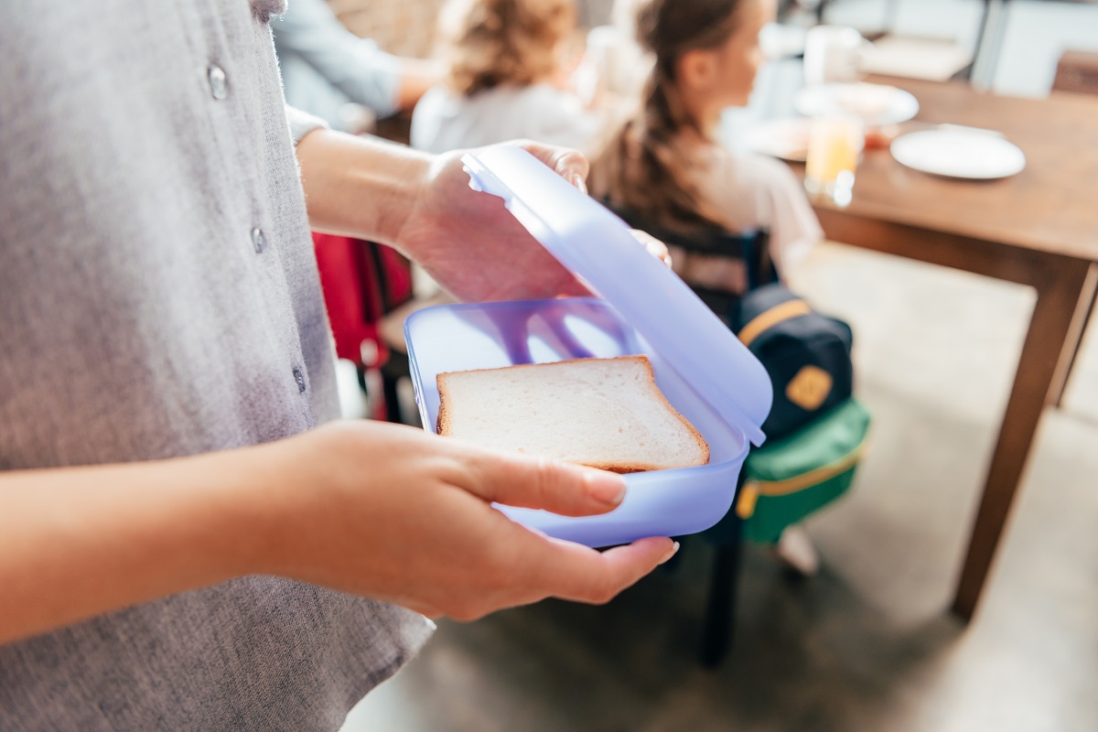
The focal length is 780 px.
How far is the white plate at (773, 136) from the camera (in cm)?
181.4
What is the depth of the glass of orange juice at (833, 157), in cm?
163.4
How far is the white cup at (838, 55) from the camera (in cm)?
197.7
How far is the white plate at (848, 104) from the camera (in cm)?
197.8
